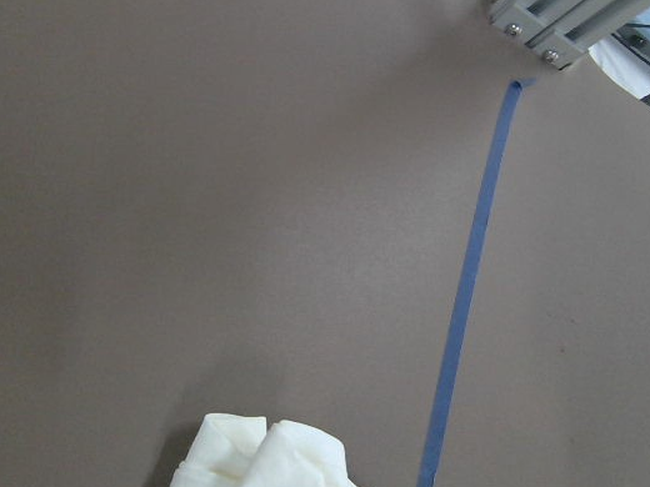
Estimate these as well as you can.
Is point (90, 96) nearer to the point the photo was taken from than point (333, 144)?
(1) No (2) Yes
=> 2
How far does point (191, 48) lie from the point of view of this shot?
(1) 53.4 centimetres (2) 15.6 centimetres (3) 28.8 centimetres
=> 3
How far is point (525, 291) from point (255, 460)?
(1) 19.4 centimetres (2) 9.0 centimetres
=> 1
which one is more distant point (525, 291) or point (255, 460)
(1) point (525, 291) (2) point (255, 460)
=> 1
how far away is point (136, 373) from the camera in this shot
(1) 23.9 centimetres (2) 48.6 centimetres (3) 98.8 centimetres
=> 1
